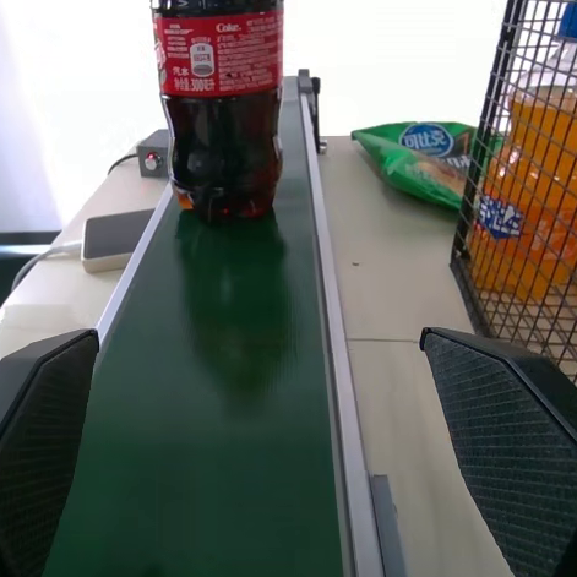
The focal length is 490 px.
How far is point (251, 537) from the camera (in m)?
0.12
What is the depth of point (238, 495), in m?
0.13
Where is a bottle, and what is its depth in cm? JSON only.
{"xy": [218, 45], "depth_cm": 21.4}
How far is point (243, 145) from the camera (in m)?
0.24
